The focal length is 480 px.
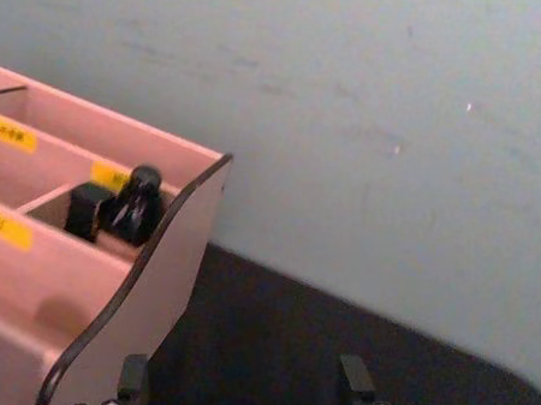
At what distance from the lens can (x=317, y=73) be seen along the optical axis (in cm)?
41.4

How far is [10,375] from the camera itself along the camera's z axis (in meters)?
0.194

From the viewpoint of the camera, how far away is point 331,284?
48.3cm

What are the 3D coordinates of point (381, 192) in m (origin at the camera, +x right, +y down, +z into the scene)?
(0.099, -0.008, 0.439)

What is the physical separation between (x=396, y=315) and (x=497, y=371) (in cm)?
10.1

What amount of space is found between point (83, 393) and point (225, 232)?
289mm

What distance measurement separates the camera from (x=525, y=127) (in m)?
0.396

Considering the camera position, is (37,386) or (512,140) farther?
(512,140)

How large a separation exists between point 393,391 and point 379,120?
222mm

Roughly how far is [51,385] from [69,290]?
0.076 metres

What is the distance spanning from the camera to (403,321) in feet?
1.577

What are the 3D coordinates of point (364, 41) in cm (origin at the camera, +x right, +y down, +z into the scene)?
(7.5, -13.0, 39.7)

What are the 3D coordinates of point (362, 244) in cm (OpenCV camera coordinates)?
(8.6, 4.0, 46.1)

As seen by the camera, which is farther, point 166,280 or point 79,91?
point 79,91

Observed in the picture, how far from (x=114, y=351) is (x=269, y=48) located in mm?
288

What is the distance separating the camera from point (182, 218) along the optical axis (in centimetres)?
25.9

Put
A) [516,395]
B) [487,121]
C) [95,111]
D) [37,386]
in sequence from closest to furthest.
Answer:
[37,386]
[95,111]
[487,121]
[516,395]

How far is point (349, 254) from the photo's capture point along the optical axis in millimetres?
468

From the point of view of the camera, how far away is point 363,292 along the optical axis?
18.86 inches

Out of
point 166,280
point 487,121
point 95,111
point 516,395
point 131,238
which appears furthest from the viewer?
point 516,395

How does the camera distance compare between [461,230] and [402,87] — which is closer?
[402,87]

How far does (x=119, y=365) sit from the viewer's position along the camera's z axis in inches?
9.90

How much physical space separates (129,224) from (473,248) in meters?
0.321
